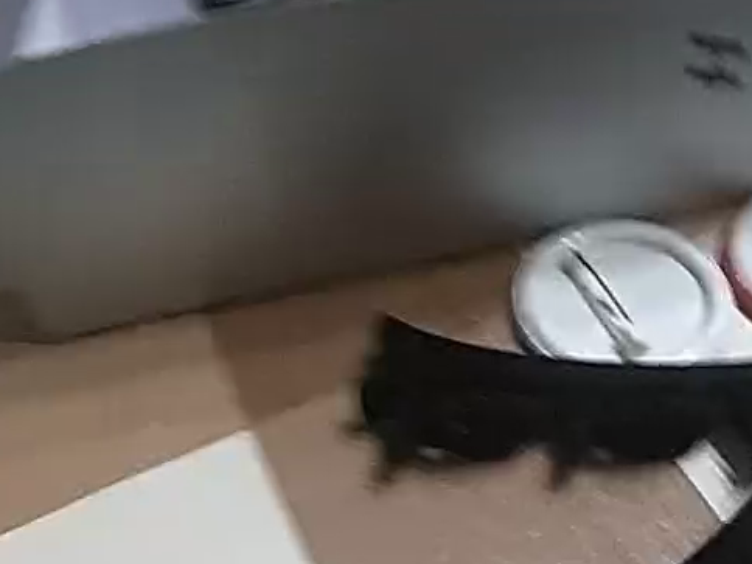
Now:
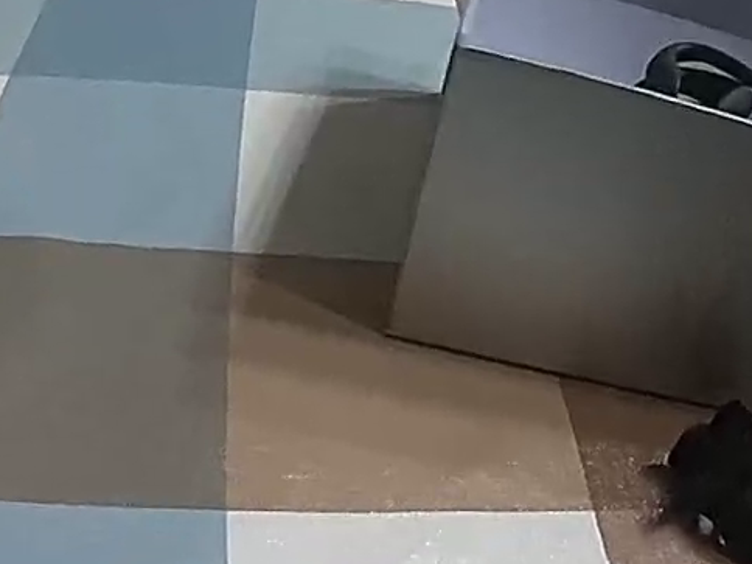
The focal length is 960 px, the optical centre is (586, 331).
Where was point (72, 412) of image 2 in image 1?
out of view
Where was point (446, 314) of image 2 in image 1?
[79, 302]
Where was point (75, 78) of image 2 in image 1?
out of view
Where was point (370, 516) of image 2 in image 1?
[58, 513]
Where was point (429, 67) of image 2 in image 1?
hidden
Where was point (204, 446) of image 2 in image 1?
out of view
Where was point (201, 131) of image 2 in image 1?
out of view
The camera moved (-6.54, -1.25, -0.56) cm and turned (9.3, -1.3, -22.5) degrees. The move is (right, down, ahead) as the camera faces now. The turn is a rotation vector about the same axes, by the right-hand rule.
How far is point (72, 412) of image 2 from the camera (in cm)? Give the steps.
Match in image 1: out of view, so can't triangulate
Estimated depth ≈ 14.7 cm
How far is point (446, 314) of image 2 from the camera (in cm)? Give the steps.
Match in image 1: (79, 302)
Lens distortion: too large to triangulate
Estimated depth ≈ 17.9 cm
